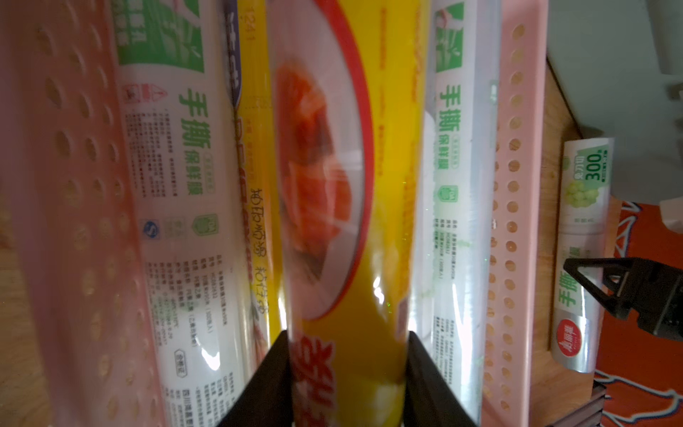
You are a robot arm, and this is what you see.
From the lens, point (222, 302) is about 119 millimetres away.
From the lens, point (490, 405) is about 218 millimetres away.
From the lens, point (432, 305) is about 146 millimetres away.
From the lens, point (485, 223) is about 150 millimetres away.
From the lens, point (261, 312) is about 141 millimetres away.
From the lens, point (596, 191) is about 314 millimetres away.
